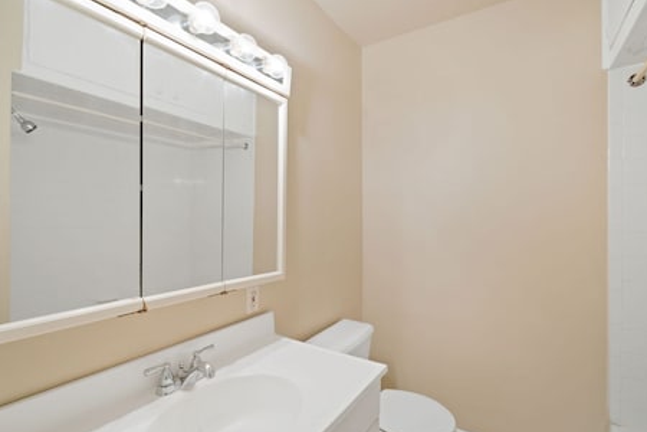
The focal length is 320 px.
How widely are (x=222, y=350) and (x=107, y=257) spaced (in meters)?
0.51

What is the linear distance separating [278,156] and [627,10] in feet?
4.57

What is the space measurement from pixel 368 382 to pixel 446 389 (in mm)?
1069

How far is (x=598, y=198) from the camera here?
4.66 feet

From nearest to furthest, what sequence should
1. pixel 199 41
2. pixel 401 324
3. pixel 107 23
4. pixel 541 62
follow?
1. pixel 107 23
2. pixel 199 41
3. pixel 541 62
4. pixel 401 324

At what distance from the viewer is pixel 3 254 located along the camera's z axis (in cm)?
70

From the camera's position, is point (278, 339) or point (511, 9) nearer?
point (278, 339)

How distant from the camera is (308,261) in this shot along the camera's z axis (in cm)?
162

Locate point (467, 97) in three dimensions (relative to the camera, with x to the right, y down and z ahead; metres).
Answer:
(0.78, -0.64, 1.72)

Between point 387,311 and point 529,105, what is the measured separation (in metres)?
1.35

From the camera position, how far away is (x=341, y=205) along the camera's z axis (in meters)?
1.87

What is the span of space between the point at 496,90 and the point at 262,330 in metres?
1.62

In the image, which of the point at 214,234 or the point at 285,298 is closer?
the point at 214,234

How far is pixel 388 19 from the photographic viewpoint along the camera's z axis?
180cm

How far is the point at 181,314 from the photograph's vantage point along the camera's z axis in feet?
3.50

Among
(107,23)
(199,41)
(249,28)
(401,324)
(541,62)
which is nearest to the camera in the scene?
(107,23)

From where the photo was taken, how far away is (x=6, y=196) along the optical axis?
0.71 meters

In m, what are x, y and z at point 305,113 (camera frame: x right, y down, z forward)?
(-0.08, -0.51, 1.60)

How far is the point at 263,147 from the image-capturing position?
4.41 ft

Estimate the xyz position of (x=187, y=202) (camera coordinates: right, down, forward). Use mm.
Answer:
(-434, -45, 1063)

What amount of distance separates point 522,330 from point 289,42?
179 cm

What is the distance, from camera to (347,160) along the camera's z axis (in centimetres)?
191
